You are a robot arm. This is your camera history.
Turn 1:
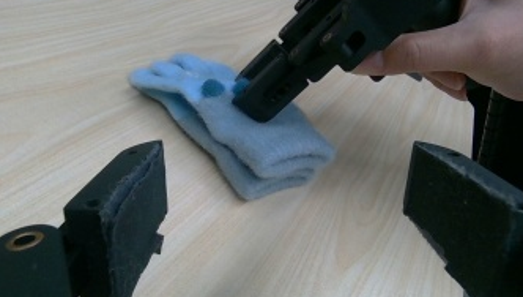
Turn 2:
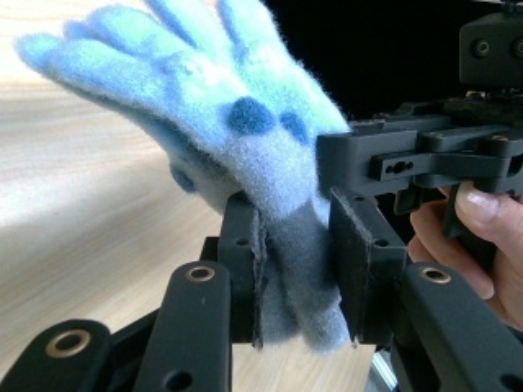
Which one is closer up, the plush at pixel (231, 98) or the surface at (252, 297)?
The surface at (252, 297)
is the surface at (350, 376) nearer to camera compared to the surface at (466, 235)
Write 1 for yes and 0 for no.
0
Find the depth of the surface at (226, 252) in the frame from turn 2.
Roughly 0.068m
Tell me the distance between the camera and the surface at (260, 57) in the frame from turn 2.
Roughly 0.103m
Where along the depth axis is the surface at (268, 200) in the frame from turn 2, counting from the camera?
Roughly 0.088m
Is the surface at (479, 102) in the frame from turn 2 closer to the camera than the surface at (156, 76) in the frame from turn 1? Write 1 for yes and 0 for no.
1
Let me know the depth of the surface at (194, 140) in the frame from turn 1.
Roughly 0.210m
